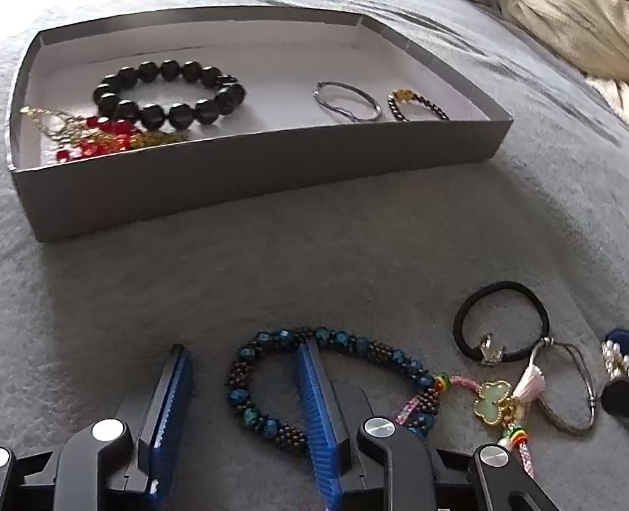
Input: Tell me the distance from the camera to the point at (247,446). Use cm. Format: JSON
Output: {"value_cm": 10.1}
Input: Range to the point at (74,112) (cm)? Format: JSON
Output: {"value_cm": 18.7}
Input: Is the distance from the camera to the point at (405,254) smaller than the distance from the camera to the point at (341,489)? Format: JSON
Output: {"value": false}
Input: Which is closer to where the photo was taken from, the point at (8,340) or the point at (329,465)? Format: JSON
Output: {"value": "point at (329,465)"}
